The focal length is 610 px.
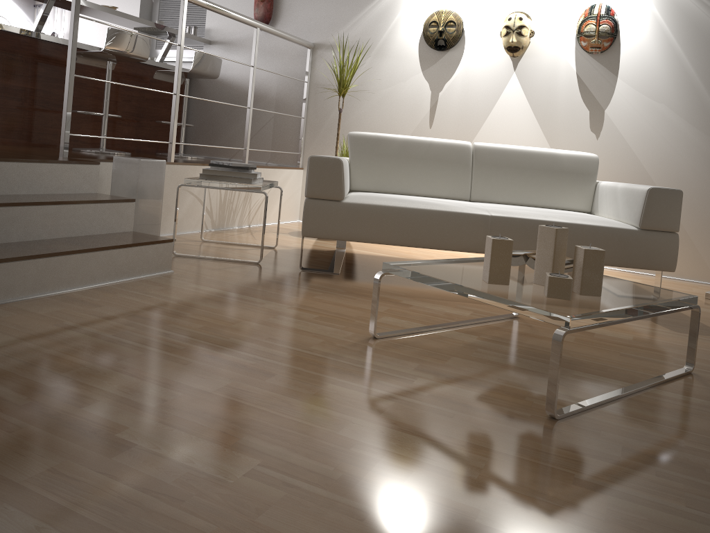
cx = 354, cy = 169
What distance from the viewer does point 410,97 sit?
468 centimetres

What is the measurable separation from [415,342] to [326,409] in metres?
0.64

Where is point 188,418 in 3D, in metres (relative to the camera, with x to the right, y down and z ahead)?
(-0.36, 0.54, 1.30)

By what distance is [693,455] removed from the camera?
1.35 meters

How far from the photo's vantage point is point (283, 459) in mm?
1169

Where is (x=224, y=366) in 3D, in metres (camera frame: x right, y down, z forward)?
(-0.35, 0.53, 1.63)

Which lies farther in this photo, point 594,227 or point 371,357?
point 594,227

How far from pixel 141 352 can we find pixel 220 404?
0.41m

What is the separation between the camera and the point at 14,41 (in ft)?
13.4

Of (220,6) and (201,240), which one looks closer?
(201,240)

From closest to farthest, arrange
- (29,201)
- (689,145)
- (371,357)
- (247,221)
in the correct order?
(371,357) → (29,201) → (689,145) → (247,221)

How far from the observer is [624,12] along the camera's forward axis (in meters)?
4.02

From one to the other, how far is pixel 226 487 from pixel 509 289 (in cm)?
100

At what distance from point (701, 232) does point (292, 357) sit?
3120 mm

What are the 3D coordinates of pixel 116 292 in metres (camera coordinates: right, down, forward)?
(-0.90, 0.46, 2.29)

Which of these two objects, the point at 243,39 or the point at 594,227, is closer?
the point at 594,227

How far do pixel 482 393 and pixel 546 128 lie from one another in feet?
9.63

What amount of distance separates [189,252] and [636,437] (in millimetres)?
2395

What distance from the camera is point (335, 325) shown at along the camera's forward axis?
2.11 metres

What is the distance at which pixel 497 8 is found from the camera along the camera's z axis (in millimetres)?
4397

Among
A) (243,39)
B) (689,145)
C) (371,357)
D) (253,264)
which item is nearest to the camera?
(371,357)

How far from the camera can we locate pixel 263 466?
3.73 ft

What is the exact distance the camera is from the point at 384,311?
2363 millimetres
